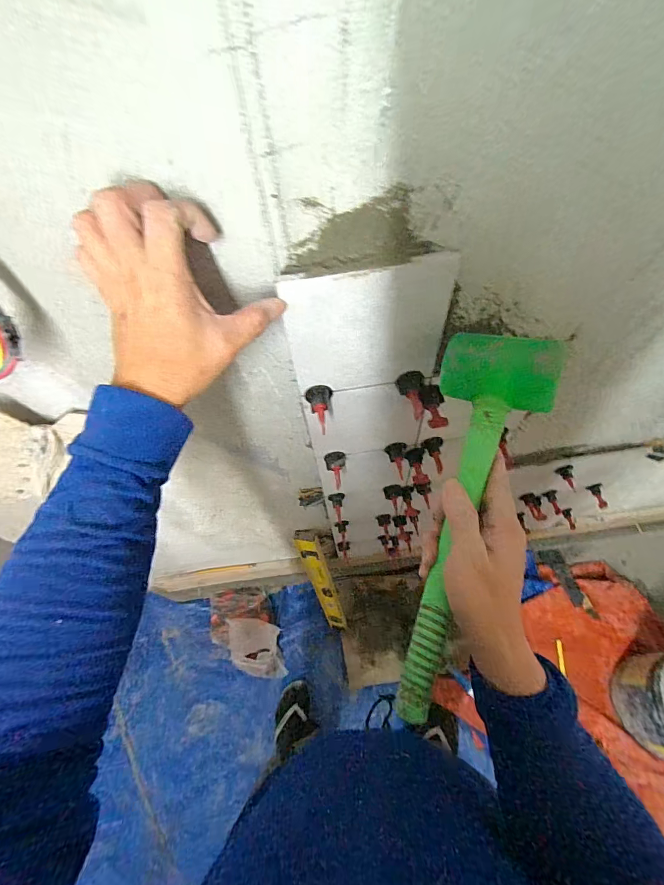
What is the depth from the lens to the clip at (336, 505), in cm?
67.5
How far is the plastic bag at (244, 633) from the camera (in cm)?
129.8
